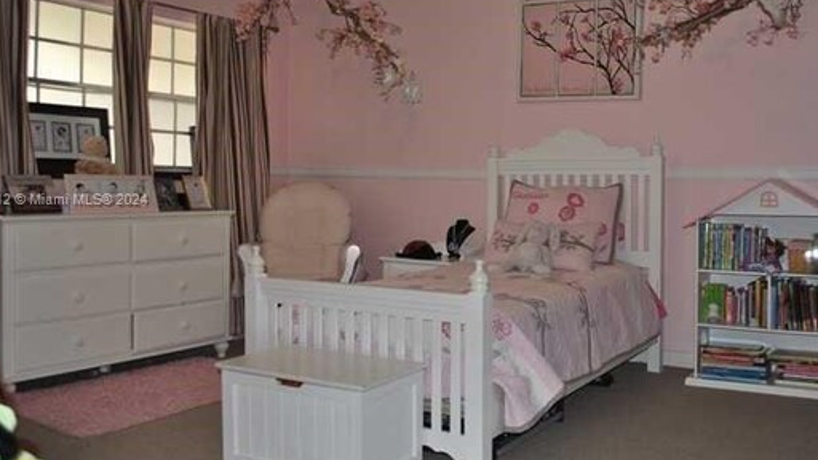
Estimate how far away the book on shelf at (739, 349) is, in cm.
446.1
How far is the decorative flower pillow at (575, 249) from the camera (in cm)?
432.0
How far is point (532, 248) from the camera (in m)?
4.223
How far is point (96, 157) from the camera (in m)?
4.691
